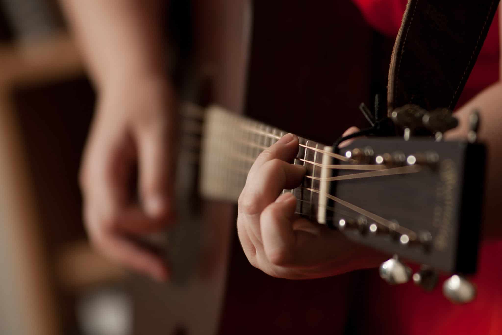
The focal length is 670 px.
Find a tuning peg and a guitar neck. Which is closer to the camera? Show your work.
Tuning peg: pixel (440, 121), depth ≈ 33.3 cm
Guitar neck: pixel (243, 152), depth ≈ 57.0 cm
Comparison: 33.3 < 57.0
Closer: tuning peg
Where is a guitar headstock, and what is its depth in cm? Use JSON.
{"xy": [414, 199], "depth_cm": 33.6}
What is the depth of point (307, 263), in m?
0.416
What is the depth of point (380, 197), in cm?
35.6
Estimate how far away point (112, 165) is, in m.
0.768
